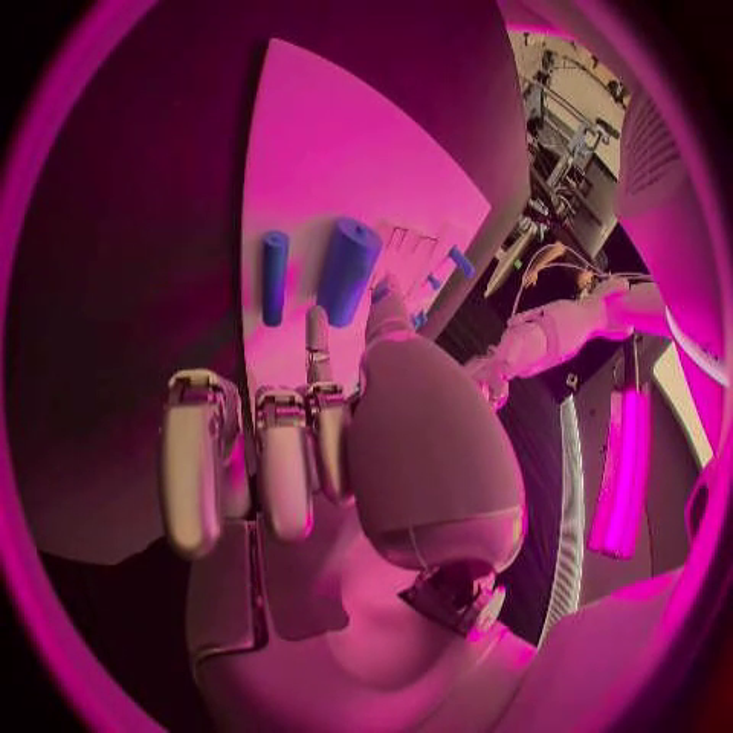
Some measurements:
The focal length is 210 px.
(1) Tell me by how much the blue peg at (347, 271) is farther from the camera than point (289, 170). (in cm)
Solution: 4.4 centimeters
(2) Quick sanity check: point (388, 196) more than 30 centimeters out from the camera?
Solution: No
(3) From where this photo was taken, how far away is point (283, 283), in cm?
Solution: 10.9 centimeters
(4) From the camera, how far is point (300, 281), in cm?
Solution: 13.8 centimeters
(5) What's the distance to point (199, 193) from the camera position, in cm?
Solution: 6.1 centimeters
(6) Is point (329, 237) in excess of 20 centimeters from the lens?
Solution: No
(7) distance camera point (458, 170)
(in cm)
Solution: 16.0 centimeters
